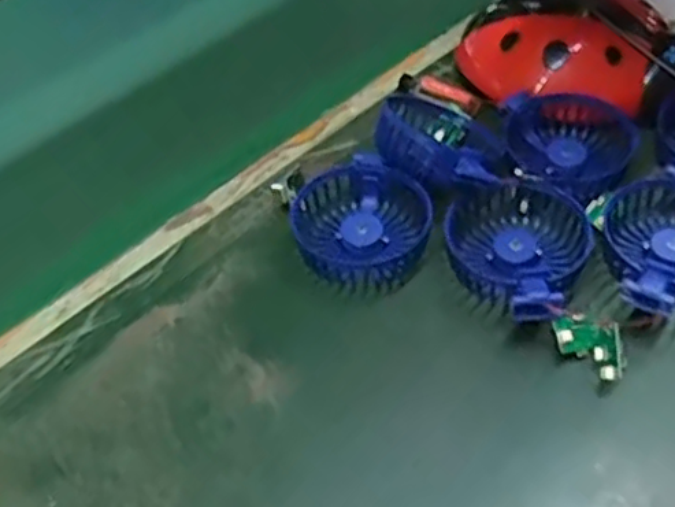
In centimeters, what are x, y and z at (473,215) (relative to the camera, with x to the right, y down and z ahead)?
(9.1, -2.5, 54.0)

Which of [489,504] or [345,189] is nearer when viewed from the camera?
[489,504]

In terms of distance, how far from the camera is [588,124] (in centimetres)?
58.6

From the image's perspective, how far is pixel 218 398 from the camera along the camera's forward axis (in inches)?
18.65

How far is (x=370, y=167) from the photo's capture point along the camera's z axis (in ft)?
1.82

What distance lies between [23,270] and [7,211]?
0.05m

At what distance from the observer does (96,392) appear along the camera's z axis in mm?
481

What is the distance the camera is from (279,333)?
500mm

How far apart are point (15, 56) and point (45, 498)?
556mm

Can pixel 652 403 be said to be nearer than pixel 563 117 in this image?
Yes

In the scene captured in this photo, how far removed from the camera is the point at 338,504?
425 mm

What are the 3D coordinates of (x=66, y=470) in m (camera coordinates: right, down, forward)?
(-0.148, 0.118, 0.451)

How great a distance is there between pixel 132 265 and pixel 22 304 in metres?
0.16

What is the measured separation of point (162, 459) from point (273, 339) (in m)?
0.10

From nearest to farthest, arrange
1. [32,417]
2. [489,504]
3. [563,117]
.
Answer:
[489,504] → [32,417] → [563,117]

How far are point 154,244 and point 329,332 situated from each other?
142 mm

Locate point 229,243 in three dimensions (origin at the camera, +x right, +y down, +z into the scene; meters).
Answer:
(-0.073, -0.007, 0.550)

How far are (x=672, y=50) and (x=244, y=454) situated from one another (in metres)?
0.42

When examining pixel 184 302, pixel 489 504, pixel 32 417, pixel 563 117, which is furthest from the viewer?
pixel 563 117

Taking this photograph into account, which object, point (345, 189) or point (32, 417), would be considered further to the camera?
point (345, 189)

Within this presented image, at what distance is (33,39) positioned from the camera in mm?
852

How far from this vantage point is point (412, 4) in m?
1.13

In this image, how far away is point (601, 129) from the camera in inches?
22.68
